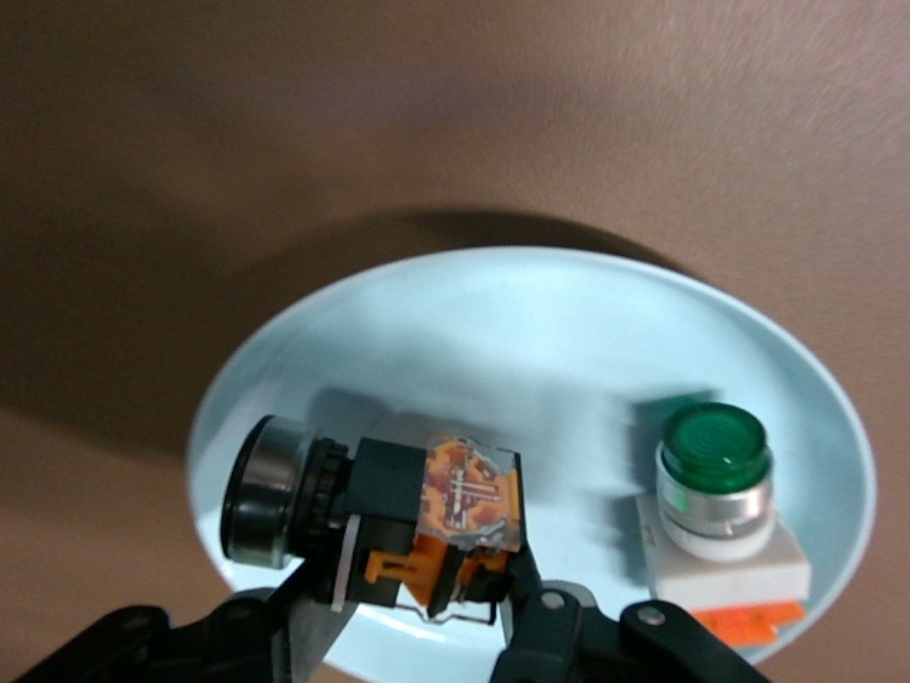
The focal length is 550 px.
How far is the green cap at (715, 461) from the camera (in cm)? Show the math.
Actual span ≈ 2.3 cm
Edges: (715, 403), (715, 493)
Apparent span = 493 − 403 = 90 px
Depth = focal length × actual span ÷ apparent span = 550 × 2.3 ÷ 90 = 14.1 cm
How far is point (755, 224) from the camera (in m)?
0.12
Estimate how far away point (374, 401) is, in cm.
15.2
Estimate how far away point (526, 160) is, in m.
0.12
